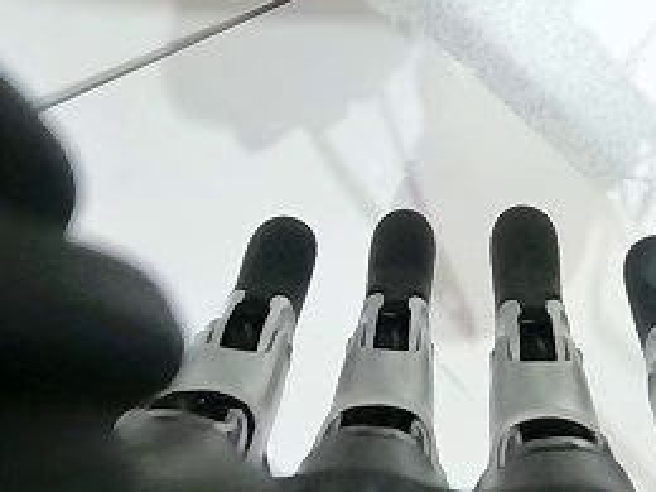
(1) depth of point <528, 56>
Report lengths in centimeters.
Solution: Point <528, 56> sits about 58.8 centimeters away.
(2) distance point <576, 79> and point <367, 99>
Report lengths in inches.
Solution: Just about 9.3 inches.
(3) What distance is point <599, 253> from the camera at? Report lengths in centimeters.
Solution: Roughly 48.7 centimeters from the viewpoint.
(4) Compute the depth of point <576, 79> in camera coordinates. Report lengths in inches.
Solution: Point <576, 79> sits about 23.1 inches away.
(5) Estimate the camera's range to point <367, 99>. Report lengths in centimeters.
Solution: The depth is 43.8 centimeters.
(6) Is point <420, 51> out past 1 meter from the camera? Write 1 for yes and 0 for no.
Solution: 0
